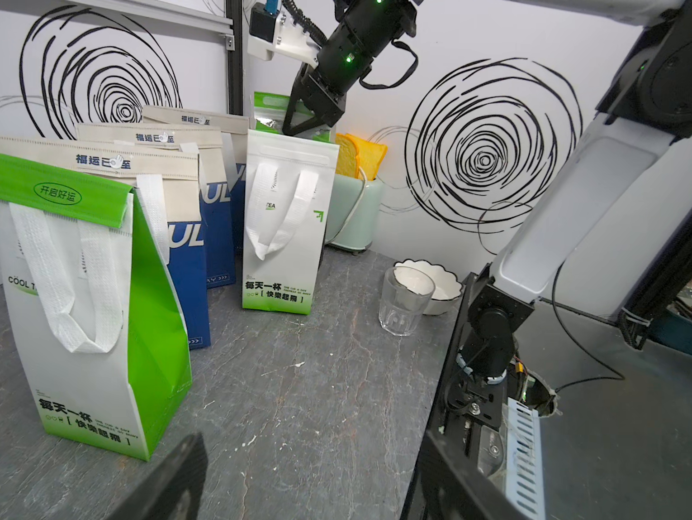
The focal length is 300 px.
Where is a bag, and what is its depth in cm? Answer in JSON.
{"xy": [291, 165], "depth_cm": 42.5}
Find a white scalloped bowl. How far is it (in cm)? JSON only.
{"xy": [448, 287], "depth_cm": 59.2}
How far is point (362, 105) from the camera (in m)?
0.720
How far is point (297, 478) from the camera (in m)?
0.329
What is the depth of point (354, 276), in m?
0.667
